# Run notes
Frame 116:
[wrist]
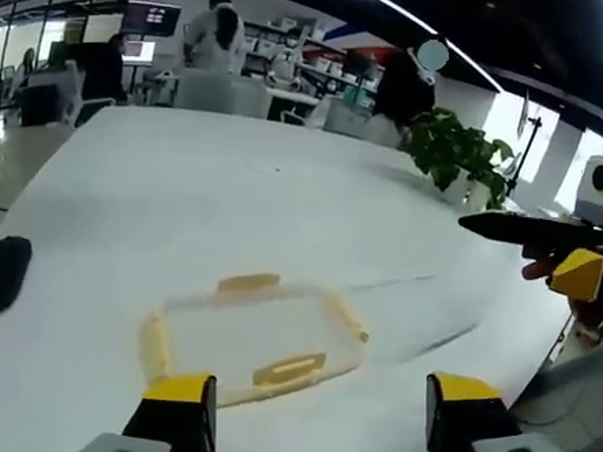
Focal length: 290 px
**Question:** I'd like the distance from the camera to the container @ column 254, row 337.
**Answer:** ~9.5 in.

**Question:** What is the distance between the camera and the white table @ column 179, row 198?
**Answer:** ~16.3 in.

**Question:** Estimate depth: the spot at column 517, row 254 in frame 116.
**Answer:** ~26.2 in.

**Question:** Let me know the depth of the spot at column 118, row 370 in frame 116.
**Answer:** ~6.6 in.

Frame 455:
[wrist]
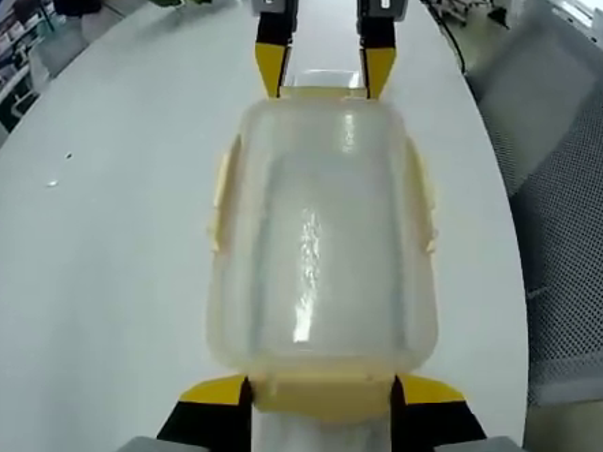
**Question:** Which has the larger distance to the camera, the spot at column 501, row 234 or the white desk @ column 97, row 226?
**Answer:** The white desk @ column 97, row 226.

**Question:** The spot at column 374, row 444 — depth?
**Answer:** ~5.9 in.

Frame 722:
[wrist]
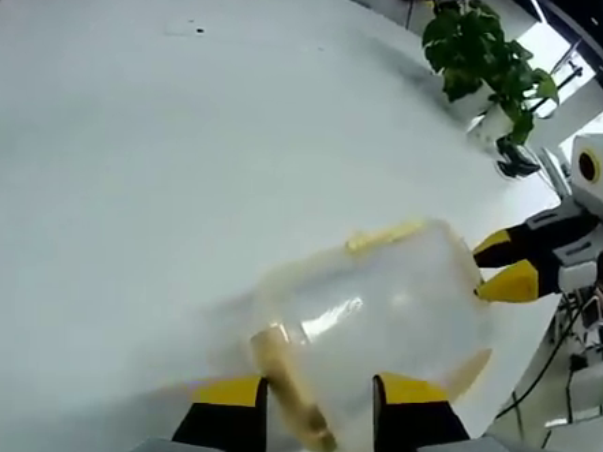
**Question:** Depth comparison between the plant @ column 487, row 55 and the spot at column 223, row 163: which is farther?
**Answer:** The plant @ column 487, row 55.

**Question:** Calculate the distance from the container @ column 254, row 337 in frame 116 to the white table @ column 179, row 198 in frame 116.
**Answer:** ~10.4 in.

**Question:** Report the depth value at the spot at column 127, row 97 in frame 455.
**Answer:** ~15.9 in.

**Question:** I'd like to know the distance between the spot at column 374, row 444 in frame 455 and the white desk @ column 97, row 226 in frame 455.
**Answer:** ~13.3 in.

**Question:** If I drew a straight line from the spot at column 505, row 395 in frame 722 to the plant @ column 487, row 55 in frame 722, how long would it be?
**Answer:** ~24.4 in.

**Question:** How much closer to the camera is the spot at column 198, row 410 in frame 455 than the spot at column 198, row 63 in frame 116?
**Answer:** 78.0 in.

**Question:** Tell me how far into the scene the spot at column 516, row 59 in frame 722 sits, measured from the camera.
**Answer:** ~16.9 in.

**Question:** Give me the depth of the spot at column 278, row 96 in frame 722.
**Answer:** ~12.4 in.

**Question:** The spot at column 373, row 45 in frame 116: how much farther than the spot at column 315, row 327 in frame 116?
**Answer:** ~183.4 in.

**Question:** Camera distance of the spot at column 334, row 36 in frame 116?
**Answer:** ~195.3 in.

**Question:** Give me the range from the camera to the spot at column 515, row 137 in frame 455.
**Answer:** ~10.8 in.

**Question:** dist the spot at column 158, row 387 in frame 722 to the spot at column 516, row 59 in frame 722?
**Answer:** ~30.9 in.

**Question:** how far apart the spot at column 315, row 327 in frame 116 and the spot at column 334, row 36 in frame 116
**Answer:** ~243.2 in.

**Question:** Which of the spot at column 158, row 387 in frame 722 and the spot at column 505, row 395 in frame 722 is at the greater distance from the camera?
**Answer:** The spot at column 505, row 395 in frame 722.

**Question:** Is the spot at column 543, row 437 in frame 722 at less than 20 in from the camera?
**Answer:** No.

